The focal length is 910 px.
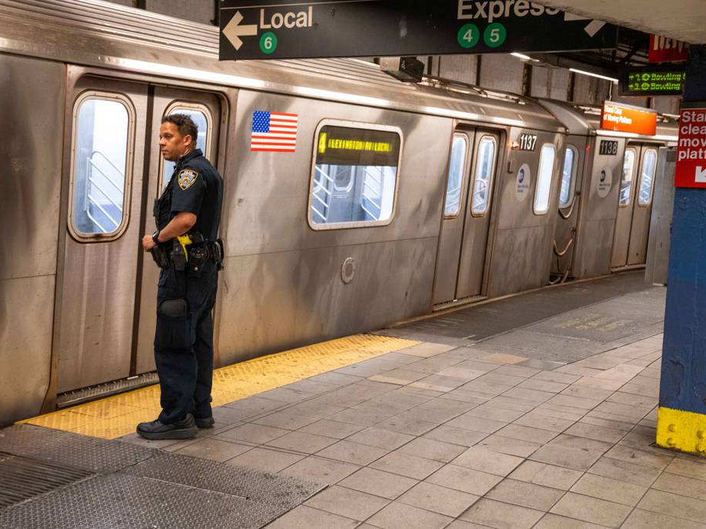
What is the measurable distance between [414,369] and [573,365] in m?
1.40

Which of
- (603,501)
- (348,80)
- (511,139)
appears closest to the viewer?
(603,501)

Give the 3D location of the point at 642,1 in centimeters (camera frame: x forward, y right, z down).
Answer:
(381, 122, -111)

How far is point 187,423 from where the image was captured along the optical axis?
5.15m

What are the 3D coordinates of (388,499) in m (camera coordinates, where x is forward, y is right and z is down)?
(4.34, 0.17, 1.13)

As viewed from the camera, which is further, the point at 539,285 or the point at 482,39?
the point at 539,285

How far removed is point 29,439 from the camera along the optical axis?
4.94 metres

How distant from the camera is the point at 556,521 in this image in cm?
417

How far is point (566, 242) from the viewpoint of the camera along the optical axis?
43.8ft

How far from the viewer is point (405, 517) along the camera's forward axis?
4.13 m

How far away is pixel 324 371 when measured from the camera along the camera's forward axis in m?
6.92

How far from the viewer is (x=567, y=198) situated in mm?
13270

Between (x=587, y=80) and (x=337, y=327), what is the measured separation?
43.6ft

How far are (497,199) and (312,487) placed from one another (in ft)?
22.7

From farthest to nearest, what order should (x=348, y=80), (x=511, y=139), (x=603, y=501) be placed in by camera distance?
(x=511, y=139) > (x=348, y=80) > (x=603, y=501)

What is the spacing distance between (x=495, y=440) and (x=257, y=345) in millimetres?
2419

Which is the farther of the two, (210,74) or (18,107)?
(210,74)

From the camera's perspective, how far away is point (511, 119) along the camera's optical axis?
1062 centimetres

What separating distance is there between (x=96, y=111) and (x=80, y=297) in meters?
1.13

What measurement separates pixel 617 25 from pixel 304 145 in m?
3.14

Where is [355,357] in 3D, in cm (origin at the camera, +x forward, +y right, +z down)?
(748, 2, 77)

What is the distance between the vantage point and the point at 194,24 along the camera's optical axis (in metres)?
6.47

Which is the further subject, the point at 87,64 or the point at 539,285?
the point at 539,285
